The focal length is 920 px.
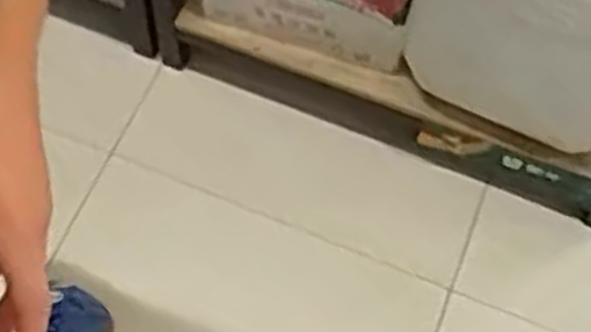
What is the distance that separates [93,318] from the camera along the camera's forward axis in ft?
4.554

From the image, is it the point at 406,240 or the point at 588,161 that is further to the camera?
the point at 406,240

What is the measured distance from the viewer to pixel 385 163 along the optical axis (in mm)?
1485

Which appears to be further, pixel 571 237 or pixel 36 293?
pixel 571 237

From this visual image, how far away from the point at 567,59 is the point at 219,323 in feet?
2.152

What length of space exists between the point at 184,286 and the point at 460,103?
0.511 meters

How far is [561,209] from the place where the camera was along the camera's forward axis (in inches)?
56.78

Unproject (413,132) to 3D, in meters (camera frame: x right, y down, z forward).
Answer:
(0.182, -0.052, 1.442)

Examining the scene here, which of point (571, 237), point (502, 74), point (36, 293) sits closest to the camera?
point (36, 293)

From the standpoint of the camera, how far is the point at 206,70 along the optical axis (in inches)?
60.39

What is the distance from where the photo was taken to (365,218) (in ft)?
4.828

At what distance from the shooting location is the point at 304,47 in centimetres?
140.7

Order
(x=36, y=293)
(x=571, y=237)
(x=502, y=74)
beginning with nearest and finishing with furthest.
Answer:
(x=36, y=293)
(x=502, y=74)
(x=571, y=237)

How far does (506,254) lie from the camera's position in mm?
1436

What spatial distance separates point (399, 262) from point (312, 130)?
0.829 ft

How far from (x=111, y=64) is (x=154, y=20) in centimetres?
12.6

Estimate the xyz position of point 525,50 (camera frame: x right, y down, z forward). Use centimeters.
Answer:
(28.9, -14.6, 116.8)

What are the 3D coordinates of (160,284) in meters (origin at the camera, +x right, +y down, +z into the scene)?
(-0.213, 0.186, 1.452)

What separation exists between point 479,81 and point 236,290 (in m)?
0.498

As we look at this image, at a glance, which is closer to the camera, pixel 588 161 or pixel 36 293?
pixel 36 293

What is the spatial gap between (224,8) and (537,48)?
19.60 inches

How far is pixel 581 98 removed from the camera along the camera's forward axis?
1.186m

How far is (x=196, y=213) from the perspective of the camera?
1491 mm
